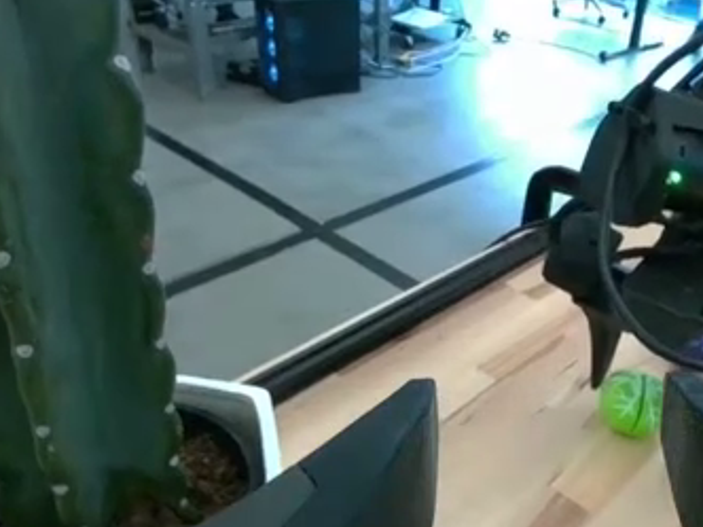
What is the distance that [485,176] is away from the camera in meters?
2.964

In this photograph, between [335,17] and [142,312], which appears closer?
[142,312]

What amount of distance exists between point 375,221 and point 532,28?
330.4 cm

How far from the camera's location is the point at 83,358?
23.3cm

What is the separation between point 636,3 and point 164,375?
528.3 centimetres

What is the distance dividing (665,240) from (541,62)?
4485 millimetres

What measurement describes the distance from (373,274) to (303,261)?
0.246 meters

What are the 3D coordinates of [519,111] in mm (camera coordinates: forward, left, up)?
(3707, -929, 843)

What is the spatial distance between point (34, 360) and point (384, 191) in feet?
8.666

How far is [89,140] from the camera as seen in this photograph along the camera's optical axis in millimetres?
203

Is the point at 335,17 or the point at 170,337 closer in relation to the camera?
the point at 170,337

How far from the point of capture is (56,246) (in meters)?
0.211

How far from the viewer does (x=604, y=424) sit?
498 mm

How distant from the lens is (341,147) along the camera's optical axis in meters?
3.213

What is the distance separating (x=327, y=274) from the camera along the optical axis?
2.290 metres

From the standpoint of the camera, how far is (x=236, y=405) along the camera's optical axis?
0.331 m

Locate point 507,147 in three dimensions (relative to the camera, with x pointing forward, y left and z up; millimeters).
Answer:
(3256, -753, 564)

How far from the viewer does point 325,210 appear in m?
2.676

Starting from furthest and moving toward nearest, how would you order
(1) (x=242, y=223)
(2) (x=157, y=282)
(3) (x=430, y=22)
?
(3) (x=430, y=22) > (1) (x=242, y=223) > (2) (x=157, y=282)

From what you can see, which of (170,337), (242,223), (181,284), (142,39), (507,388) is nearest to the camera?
(507,388)

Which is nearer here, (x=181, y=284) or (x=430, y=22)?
(x=181, y=284)

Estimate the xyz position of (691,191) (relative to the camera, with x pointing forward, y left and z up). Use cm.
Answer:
(37.2, -19.7, 4.3)

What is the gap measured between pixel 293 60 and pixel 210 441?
11.505 feet
